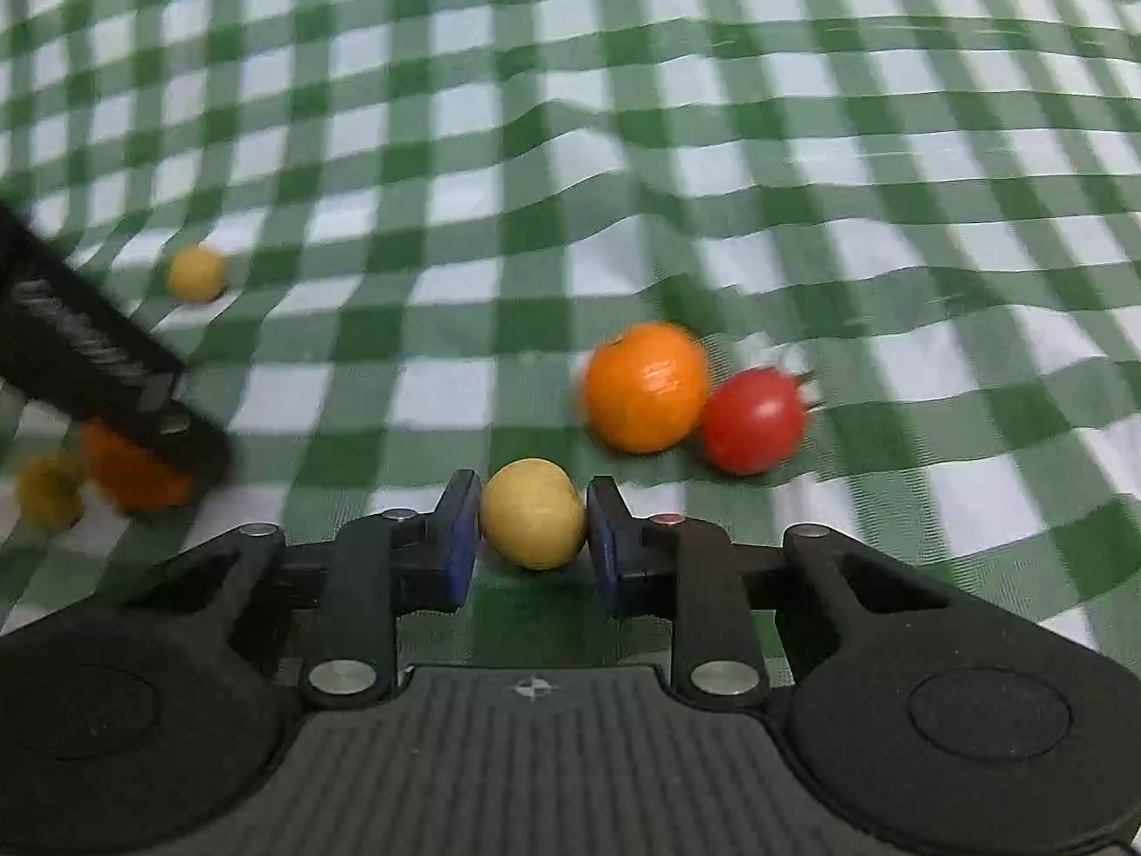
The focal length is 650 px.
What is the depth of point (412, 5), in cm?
34.7
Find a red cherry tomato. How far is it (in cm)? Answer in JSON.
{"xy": [751, 419], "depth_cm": 16.6}
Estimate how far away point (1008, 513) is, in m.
0.142
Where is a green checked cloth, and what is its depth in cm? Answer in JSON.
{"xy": [843, 66], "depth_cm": 29.0}
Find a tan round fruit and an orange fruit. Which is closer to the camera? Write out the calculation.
Tan round fruit: pixel (530, 505), depth ≈ 12.5 cm
Orange fruit: pixel (645, 384), depth ≈ 17.8 cm
Depths: 12.5 < 17.8
Answer: tan round fruit
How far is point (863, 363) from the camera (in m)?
0.197
